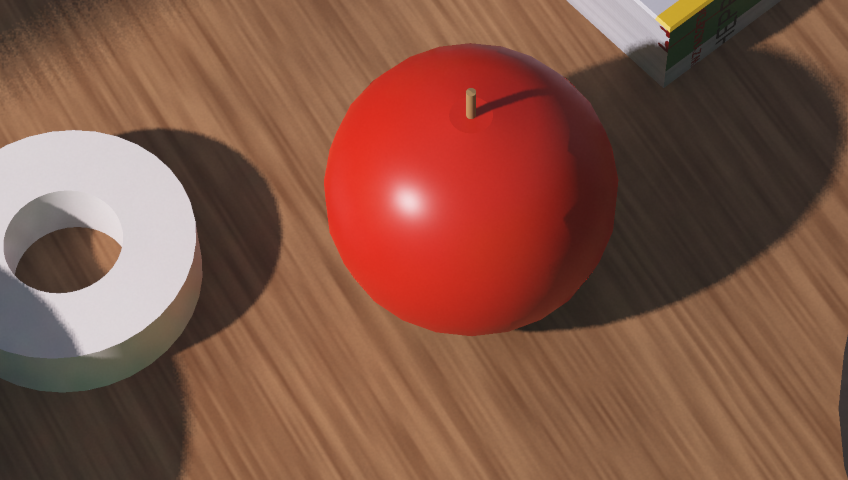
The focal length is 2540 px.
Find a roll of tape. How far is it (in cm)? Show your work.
Pixel: (129, 295)
Endpoints: (100, 386), (101, 133)
Size in pixels = sqrt((101 - 100)**2 + (386 - 133)**2) = 253 px
True size ~ 7.1 cm
Distance = focal length * true size / size in pixels = 2540 * 7.1 / 253 = 71.3 cm
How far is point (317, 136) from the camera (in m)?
0.715
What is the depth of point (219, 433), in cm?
66.7
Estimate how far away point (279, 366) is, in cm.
67.7
